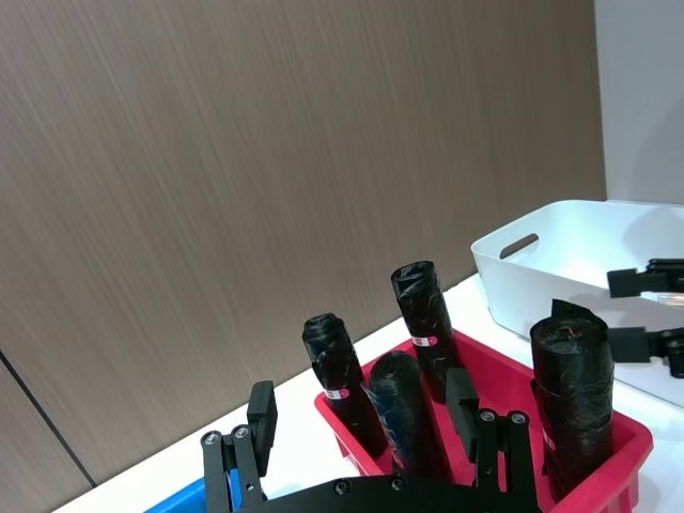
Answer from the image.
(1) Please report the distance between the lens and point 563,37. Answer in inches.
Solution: 28.8 in, roughly.
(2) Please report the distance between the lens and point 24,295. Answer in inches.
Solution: 17.7 in, roughly.
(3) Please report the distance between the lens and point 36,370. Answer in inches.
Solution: 18.4 in, roughly.
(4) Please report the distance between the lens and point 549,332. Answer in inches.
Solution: 10.9 in, roughly.
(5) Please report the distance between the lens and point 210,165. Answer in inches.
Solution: 20.1 in, roughly.
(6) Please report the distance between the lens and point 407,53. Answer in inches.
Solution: 23.7 in, roughly.
